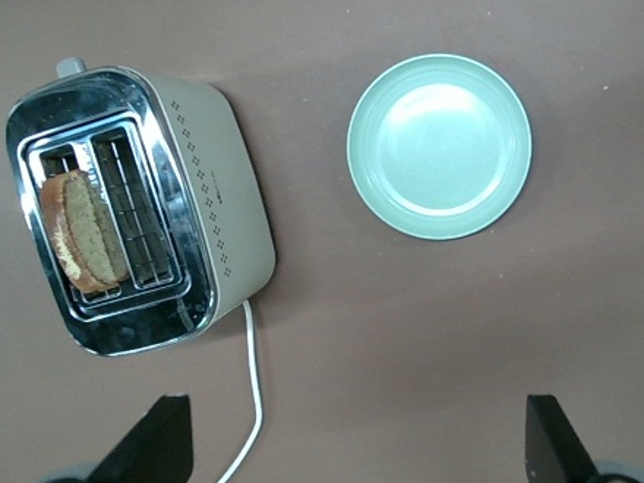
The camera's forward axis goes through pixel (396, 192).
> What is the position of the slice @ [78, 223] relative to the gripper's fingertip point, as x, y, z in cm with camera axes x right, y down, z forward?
(-25.0, -3.7, 29.7)
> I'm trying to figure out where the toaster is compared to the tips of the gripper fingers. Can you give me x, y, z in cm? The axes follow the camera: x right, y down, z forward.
(-19.4, -10.5, 31.4)
